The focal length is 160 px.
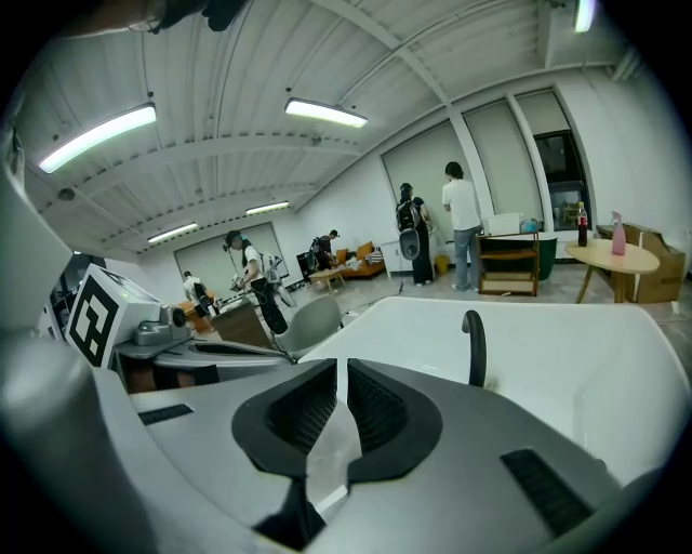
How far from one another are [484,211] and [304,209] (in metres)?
5.10

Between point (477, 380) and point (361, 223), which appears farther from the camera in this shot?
point (361, 223)

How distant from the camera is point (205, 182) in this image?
213.4 centimetres

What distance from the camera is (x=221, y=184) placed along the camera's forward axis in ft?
8.06

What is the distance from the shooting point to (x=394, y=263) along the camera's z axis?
3115 millimetres

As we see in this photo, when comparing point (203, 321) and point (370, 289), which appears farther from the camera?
point (203, 321)

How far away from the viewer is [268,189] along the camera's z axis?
364.2 centimetres

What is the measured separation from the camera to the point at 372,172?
322.1 cm

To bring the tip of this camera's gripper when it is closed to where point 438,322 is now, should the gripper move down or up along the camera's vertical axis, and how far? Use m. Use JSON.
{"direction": "down", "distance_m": 0.207}

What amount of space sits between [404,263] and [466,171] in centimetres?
195.5

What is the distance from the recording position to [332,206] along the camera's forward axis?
4.39 m

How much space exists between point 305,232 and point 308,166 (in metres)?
2.61

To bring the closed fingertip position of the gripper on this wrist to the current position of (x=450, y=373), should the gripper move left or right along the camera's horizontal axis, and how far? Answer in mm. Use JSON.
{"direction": "right", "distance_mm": 607}

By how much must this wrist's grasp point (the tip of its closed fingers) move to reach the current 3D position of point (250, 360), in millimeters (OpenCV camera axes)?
(-67, 13, 3)

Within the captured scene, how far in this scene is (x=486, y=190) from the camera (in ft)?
6.30

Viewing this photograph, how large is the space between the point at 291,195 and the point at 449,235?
13.906 ft

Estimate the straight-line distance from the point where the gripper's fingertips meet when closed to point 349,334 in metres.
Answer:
0.81

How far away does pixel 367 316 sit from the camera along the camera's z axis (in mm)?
982

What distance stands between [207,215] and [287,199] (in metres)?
2.31

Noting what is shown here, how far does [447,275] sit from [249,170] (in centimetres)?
402.2

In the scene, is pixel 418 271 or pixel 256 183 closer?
pixel 418 271

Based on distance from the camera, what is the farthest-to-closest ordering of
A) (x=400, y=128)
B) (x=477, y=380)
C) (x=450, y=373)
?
(x=400, y=128) > (x=450, y=373) > (x=477, y=380)

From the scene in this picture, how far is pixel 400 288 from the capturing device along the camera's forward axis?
8.451ft

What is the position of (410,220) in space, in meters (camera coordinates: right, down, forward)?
(0.951, -0.834, 2.226)

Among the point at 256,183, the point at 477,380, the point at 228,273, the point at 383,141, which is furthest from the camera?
the point at 228,273

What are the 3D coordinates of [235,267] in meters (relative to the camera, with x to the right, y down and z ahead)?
(-3.382, -0.292, 4.481)

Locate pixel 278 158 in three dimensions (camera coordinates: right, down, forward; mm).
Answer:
(-1237, -2204, 2522)
